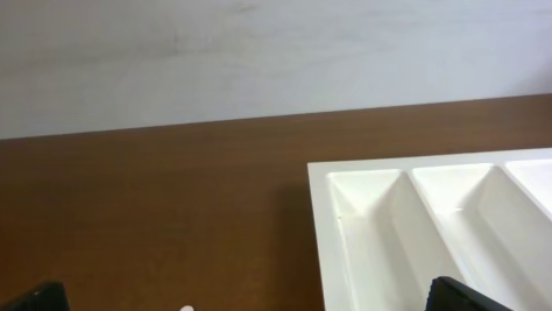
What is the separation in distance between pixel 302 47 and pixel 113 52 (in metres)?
0.288

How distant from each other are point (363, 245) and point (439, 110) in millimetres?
331

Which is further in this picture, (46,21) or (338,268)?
(46,21)

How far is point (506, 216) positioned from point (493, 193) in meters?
0.026

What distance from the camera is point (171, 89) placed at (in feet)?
1.955

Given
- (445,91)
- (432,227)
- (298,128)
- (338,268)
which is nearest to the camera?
(338,268)

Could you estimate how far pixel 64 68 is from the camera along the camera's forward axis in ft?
1.884

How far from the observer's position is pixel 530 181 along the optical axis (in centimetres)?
36.9

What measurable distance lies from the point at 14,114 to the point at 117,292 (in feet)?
1.509

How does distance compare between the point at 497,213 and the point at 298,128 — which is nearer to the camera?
the point at 497,213

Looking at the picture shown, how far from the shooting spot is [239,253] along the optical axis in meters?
0.347

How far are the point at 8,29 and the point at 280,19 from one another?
0.409 metres

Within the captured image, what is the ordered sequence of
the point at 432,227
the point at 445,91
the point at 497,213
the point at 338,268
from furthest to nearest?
the point at 445,91
the point at 497,213
the point at 432,227
the point at 338,268

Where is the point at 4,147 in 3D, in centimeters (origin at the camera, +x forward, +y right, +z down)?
(60.0, -45.5, -1.4)

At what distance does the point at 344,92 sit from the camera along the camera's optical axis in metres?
0.609

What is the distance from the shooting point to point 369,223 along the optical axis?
37.6 centimetres

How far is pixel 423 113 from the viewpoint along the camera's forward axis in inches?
22.99

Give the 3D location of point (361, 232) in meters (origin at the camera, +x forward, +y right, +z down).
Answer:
(0.365, 0.081, 0.074)

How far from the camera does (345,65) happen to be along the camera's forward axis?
0.590m

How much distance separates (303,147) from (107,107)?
0.332m

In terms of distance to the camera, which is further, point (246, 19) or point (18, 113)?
point (18, 113)

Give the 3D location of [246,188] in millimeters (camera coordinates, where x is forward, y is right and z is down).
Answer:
(442, -35, 38)

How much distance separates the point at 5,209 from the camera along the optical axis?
43.8 centimetres
